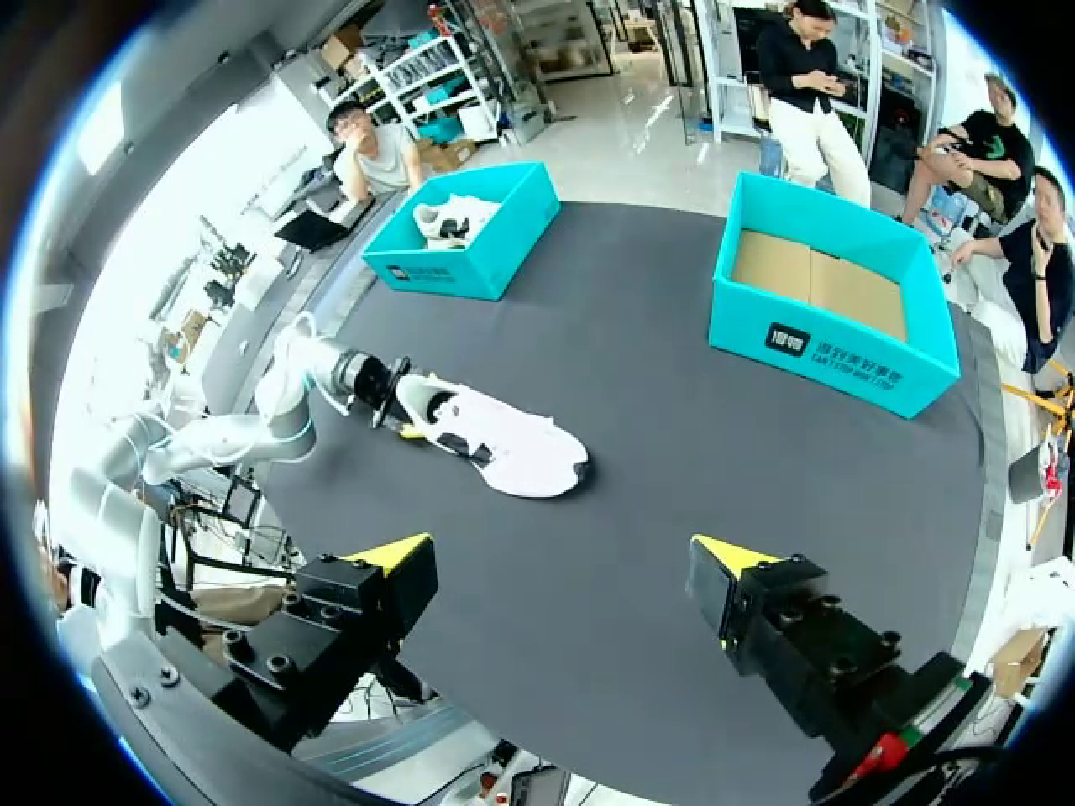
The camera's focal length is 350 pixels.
The box at (842,306) has a depth from the camera of 0.44 m.
For the shoe at (521,452), the width is 0.10 m.
Seen from the camera, the shoe at (521,452) lies at a depth of 0.44 m.
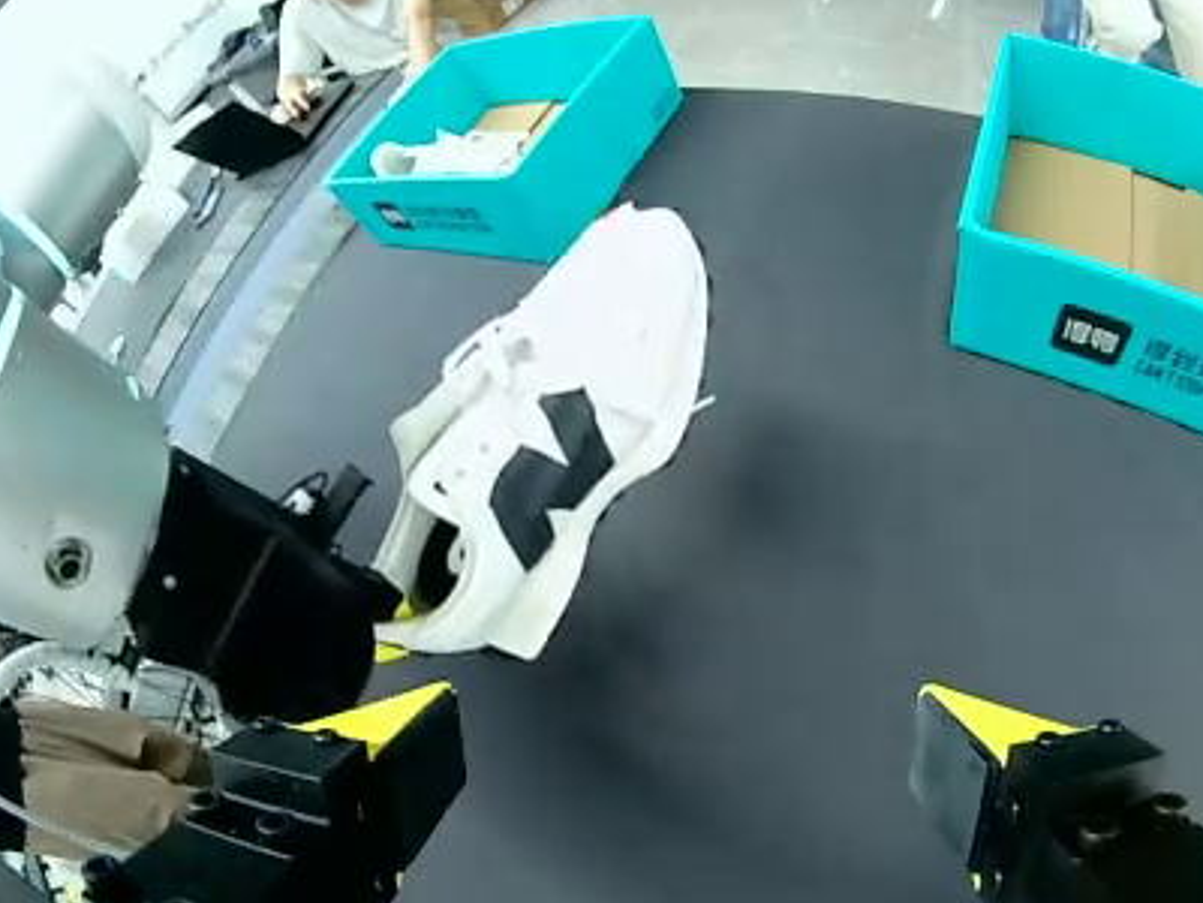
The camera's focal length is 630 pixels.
The white shoe at (560,404) has a depth from the camera of 0.31 m.
For the white shoe at (560,404), the width is 0.11 m.
Seen from the camera, the teal shoebox at (1162,239) lies at a depth of 0.46 m.
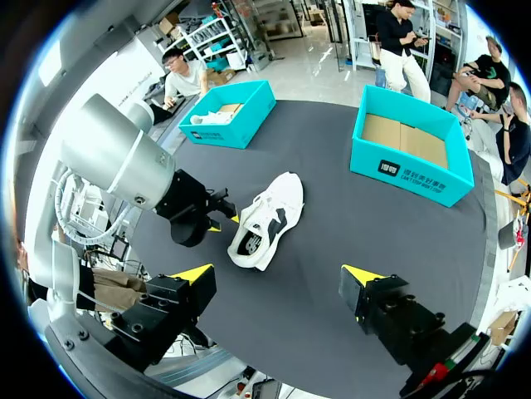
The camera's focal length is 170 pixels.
The shoe at (274,212) has a depth from the camera of 0.42 m.
Seen from the camera, the teal shoebox at (255,96) lies at a depth of 0.58 m.
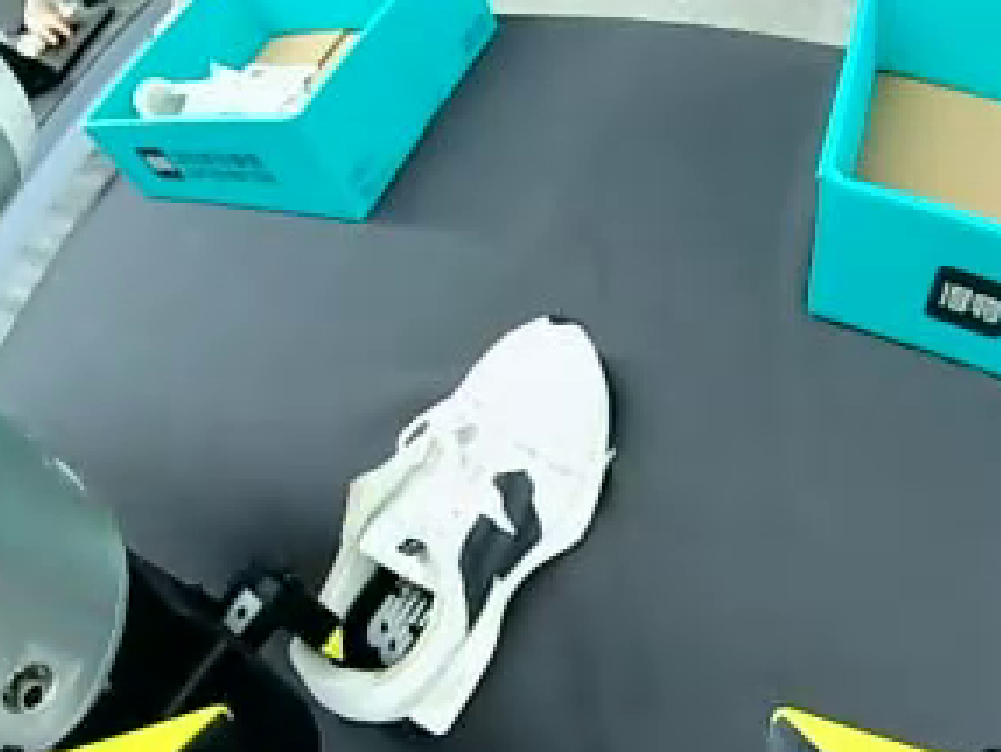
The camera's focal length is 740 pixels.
The shoe at (495,484) has a depth from the camera of 0.43 m.
